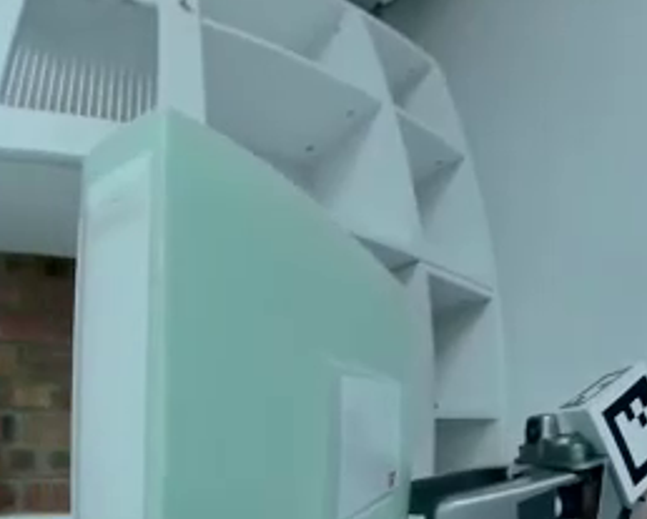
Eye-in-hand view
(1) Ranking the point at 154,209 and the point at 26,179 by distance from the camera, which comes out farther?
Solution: the point at 26,179
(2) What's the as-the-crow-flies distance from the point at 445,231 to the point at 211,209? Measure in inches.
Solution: 38.1 inches
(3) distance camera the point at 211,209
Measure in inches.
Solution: 3.5 inches
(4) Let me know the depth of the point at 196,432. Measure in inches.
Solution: 2.5 inches
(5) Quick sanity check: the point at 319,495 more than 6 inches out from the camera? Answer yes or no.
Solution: no
